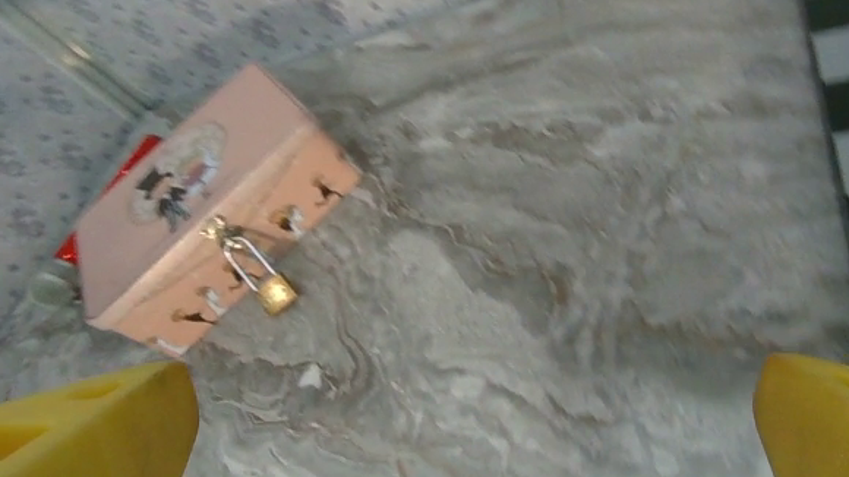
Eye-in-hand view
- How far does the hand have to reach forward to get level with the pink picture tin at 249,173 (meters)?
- 0.355 m
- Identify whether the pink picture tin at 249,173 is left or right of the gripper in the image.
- Left
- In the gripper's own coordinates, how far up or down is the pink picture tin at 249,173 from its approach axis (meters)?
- 0.131 m down
